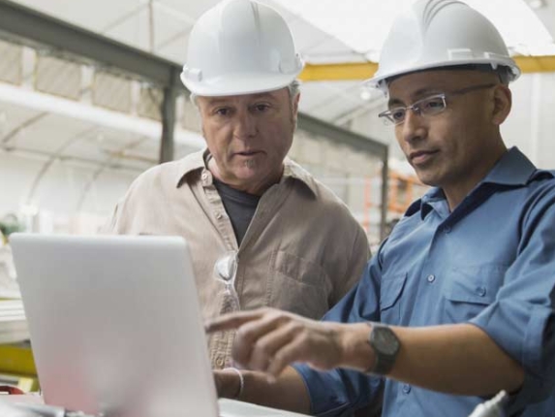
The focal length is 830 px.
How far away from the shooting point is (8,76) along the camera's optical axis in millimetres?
7860

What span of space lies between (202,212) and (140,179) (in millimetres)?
241

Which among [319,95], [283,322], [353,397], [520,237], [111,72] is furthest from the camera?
[319,95]

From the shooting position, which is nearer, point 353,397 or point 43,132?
point 353,397

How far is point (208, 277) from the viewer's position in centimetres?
208

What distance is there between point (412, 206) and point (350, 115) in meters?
18.0

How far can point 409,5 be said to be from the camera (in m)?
1.73

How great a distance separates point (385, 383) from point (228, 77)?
84 centimetres

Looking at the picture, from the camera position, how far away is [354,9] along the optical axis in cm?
1141

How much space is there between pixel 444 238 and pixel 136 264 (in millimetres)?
722

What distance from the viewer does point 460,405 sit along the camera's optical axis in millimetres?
1492

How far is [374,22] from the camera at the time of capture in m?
11.9

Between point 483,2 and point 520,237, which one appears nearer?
point 520,237

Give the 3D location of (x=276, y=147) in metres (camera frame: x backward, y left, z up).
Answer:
(-2.10, 0.00, 0.15)

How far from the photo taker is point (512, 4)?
446 inches

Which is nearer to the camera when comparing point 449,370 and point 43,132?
point 449,370

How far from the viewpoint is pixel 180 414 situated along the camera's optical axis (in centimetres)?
121

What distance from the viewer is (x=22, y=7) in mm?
4522

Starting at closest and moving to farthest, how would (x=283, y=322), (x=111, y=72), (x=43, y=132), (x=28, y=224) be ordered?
1. (x=283, y=322)
2. (x=111, y=72)
3. (x=28, y=224)
4. (x=43, y=132)

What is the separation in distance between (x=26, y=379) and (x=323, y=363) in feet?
11.7

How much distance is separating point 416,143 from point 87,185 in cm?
1613

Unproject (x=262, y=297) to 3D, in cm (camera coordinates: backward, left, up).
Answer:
(-207, 4, -22)

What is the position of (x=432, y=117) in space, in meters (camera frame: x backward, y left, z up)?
(-1.61, -0.30, 0.18)
